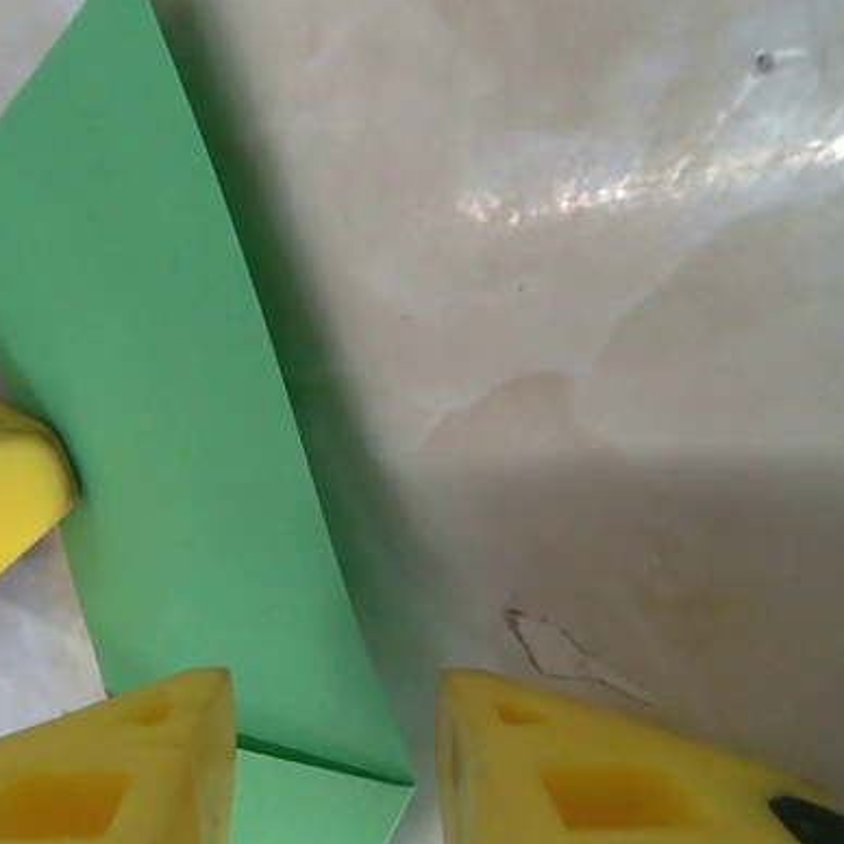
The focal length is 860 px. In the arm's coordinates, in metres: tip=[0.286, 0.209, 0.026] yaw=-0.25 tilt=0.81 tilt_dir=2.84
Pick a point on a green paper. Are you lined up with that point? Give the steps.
Green paper: pixel (85, 227)
Where the gripper would land if lowered vertically: (433, 641)
Gap right in the image ~ -0.064 m
Gap up in the image ~ 0.041 m
Image right, in the arm's axes = (cos(yaw), sin(yaw)) = (cos(-0.25), sin(-0.25)) = (0.969, -0.247)
Image up, in the arm's axes = (-sin(yaw), cos(yaw)) = (0.247, 0.969)
Move = gap right * image right + gap up * image up = -0.064 * (0.969, -0.247) + 0.041 * (0.247, 0.969) = (-0.052, 0.056) m
Target = tip + move = (0.286, 0.209) + (-0.052, 0.056) = (0.234, 0.265) m
Distance to move = sqrt((-0.052)**2 + 0.056**2) = 0.076 m
Lined up (within 0.02 m)? 0.076 >= 0.02, so no
